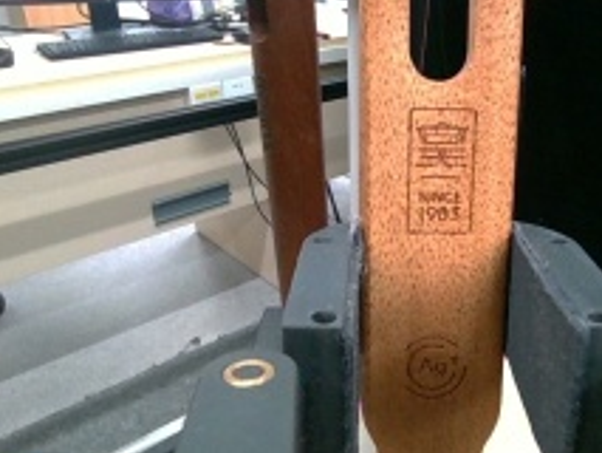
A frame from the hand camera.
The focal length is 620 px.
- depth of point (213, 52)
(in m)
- The camera is 1.54 m from point (213, 52).
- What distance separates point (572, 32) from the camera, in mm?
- It's roughly 1195 mm from the lens.
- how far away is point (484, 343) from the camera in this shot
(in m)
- 0.10 m.
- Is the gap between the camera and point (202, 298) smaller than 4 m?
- yes
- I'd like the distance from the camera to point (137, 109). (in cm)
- It's 140 cm away.
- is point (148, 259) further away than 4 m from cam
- no
